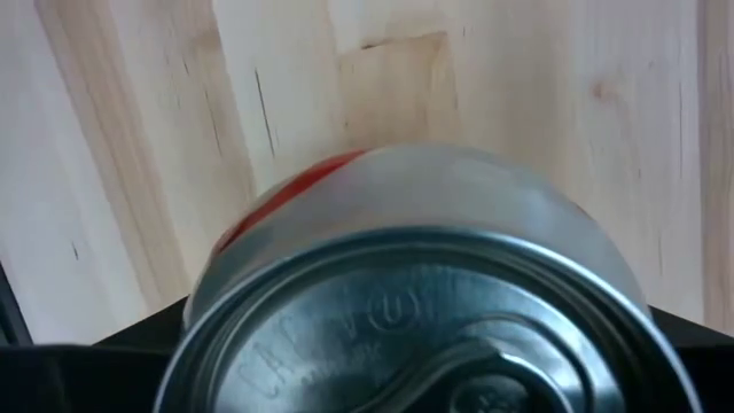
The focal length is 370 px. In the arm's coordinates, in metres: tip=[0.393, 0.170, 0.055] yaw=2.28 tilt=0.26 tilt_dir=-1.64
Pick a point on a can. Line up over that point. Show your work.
Can: pixel (416, 287)
Going straight down, the gripper lands at: (400, 266)
Offset right in the image: about 0.007 m
Offset up in the image: about 0.016 m, after correcting for the viewing angle (in raw pixels, the point is below the landing spot)
Image right, in the arm's axes = (cos(yaw), sin(yaw)) = (cos(2.28), sin(2.28)) = (-0.651, 0.759)
Image up, in the arm's axes = (-sin(yaw), cos(yaw)) = (-0.759, -0.651)
Move = offset right * image right + offset up * image up = 0.007 * (-0.651, 0.759) + 0.016 * (-0.759, -0.651) = (-0.017, -0.005) m
Target = tip + move = (0.393, 0.170) + (-0.017, -0.005) = (0.376, 0.165) m
Distance to move = sqrt((-0.017)^2 + (-0.005)^2) = 0.018 m
Lined up before moving (within 0.02 m)? 0.018 < 0.02, so yes
